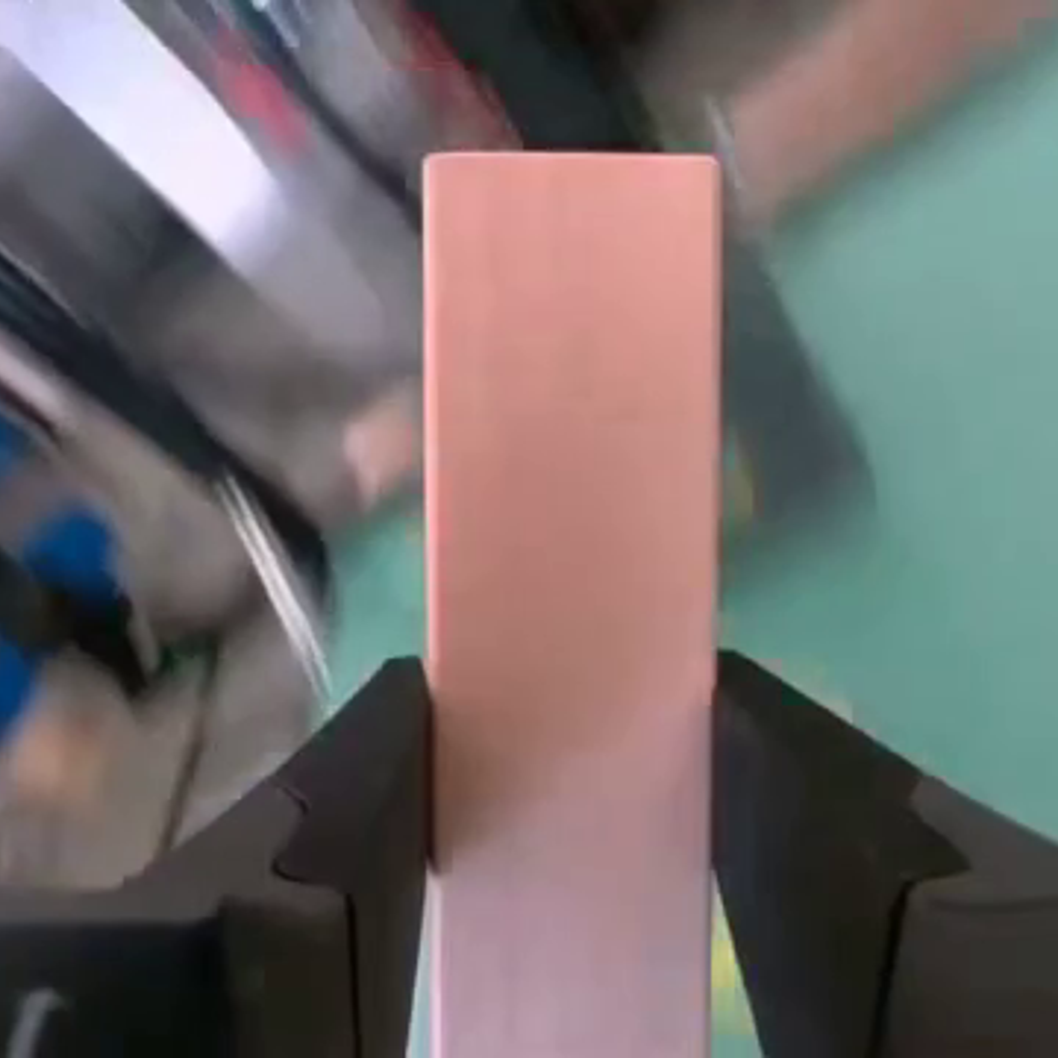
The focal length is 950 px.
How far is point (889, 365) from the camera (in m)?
0.482
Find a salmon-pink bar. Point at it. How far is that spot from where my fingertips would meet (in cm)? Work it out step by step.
Where the fingertips would meet: pixel (549, 696), depth ≈ 10.9 cm
Salmon-pink bar: pixel (574, 236), depth ≈ 8.9 cm
Ahead = object depth - fingertip depth = 8.9 - 10.9 = -2.0 cm
Right of the fingertips ≈ 0.0 cm
Down from the fingertips ≈ -4.6 cm
Distance = sqrt(ahead^2 + right^2 + down^2) = sqrt((-2.0)^2 + 0.0^2 + (-4.6)^2) = 5.0 cm
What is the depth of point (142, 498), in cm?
378.8
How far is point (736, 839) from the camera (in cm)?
8.7
